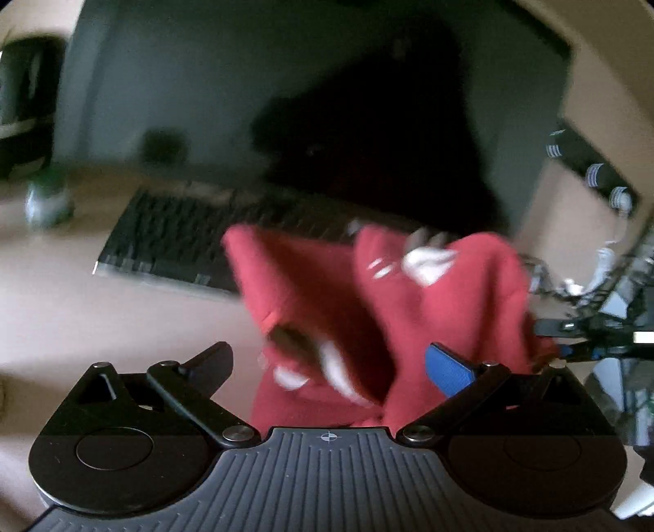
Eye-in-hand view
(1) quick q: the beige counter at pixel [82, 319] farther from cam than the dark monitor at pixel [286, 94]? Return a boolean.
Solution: False
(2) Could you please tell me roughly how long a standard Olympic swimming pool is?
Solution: 50 metres
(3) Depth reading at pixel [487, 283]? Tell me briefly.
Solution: Around 21.5 cm.
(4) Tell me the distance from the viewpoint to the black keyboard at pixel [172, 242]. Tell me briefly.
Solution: About 31.3 cm from the camera.
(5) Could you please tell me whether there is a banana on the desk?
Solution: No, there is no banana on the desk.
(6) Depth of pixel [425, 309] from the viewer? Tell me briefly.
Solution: That's 21.6 cm.
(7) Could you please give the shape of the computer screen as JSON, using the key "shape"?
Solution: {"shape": "rectangular"}
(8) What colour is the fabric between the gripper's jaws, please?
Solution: Red with white patches
